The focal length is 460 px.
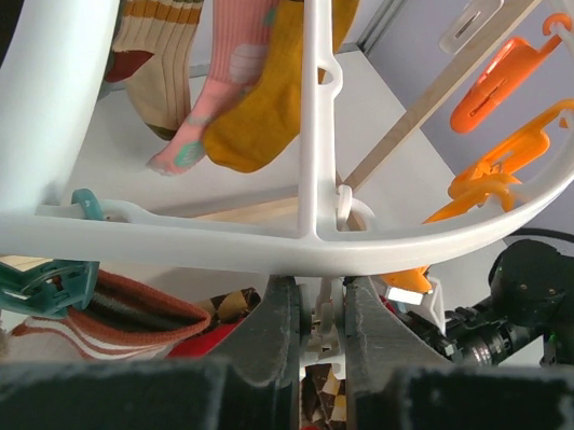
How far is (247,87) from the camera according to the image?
1.529 feet

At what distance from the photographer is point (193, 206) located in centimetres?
64.5

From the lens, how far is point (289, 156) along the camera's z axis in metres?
0.76

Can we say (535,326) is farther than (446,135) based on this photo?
No

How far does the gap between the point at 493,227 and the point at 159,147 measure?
595 mm

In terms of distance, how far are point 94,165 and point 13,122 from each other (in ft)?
1.69

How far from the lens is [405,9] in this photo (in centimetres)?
93.1

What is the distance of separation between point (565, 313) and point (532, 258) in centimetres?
5.6

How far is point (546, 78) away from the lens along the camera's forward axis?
29.80 inches

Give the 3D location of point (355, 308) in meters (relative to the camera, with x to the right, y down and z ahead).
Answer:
(0.016, 0.021, 0.103)

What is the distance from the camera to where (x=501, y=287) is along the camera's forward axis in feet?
1.24

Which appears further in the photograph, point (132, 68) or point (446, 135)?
point (446, 135)

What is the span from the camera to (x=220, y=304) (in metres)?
0.54

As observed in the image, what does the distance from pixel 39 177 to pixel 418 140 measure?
858 mm

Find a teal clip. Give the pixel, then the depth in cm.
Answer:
(35, 281), 14.2 cm

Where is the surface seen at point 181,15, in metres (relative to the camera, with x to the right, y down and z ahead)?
(-0.088, -0.169, 0.402)

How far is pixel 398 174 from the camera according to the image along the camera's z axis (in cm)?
84.3
